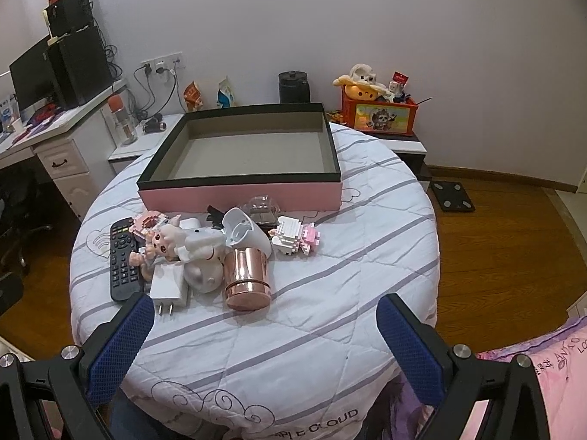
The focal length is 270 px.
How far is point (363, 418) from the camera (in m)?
0.210
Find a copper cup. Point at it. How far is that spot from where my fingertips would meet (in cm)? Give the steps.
Where the fingertips would meet: at (265, 294), depth ≈ 12.9 cm
Copper cup: at (247, 291), depth ≈ 24.0 cm
Ahead = object depth − fingertip depth = 24.0 − 12.9 = 11.1 cm
Right of the fingertips ≈ -1.5 cm
Down from the fingertips ≈ 2.9 cm
Total distance = √(ahead² + right² + down²) = √(11.1² + (-1.5)² + 2.9²) = 11.6 cm
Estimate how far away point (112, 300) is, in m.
0.278
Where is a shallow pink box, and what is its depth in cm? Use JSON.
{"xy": [224, 157], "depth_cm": 45.9}
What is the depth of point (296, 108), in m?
0.474
